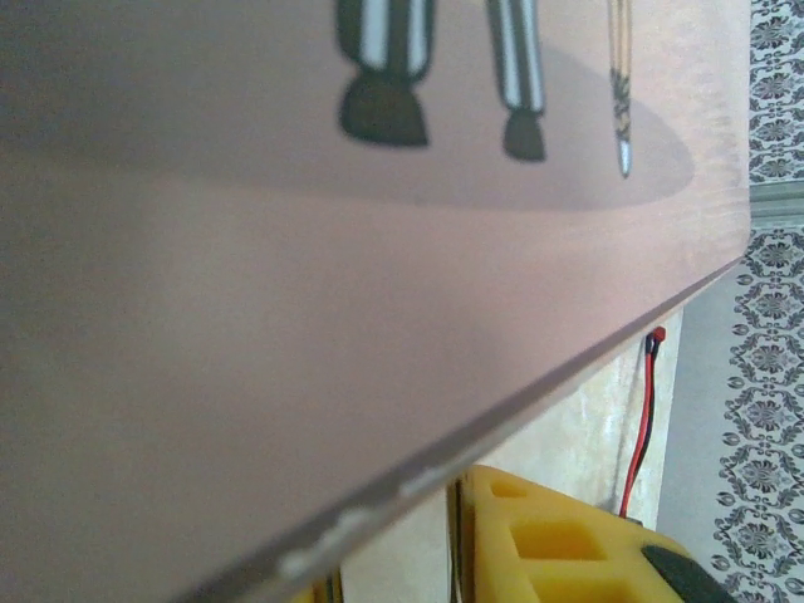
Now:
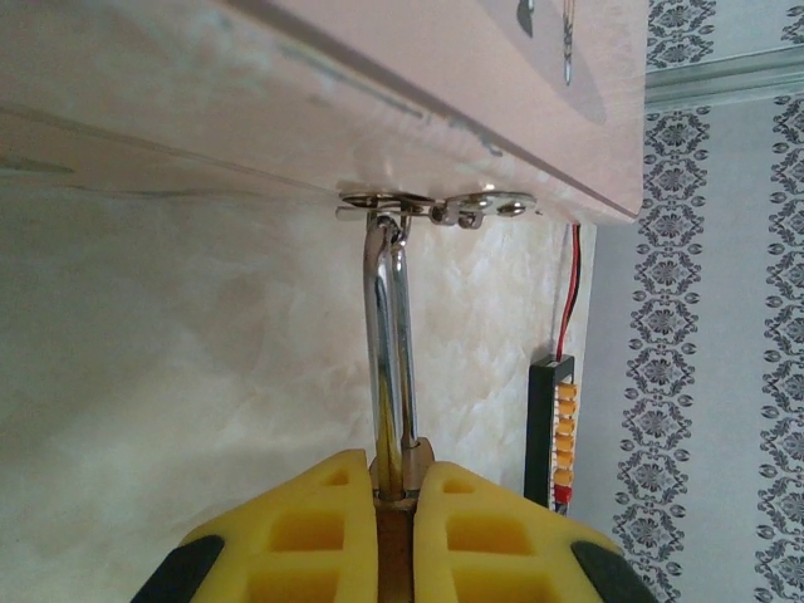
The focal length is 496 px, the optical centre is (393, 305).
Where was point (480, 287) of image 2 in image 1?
[514, 445]
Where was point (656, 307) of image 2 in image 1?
[752, 455]
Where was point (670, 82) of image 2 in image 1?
[768, 198]
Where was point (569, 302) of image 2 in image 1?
[638, 450]
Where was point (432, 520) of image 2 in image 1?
on the gripper
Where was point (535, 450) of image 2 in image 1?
out of view
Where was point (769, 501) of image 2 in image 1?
out of view
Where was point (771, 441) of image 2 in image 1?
out of view
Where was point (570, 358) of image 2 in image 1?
[636, 525]
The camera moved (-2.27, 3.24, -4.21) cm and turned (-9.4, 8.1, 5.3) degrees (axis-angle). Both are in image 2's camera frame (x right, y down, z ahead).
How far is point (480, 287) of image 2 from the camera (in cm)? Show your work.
In image 1: (514, 445)
Lens distortion: small
With the camera's turn undone = (514, 445) rotated by (9.4, -8.1, -5.3) degrees = (447, 350)
Parallax in y = 350 − 287 = 63 px
Pixels from centre = 350 − 305 = 45 px
Depth = (focal length × move down − pixels from centre × move ahead) ÷ parallax = (496 × 3.24 − 45 × (-4.21)) ÷ 63 = (1607.04 − (-189.45)) ÷ 63 = 1796.49 ÷ 63 = 28.5 cm
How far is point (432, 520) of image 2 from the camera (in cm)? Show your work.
In image 1: it moves with the camera, so can't triangulate
Estimated depth ≈ 6.9 cm
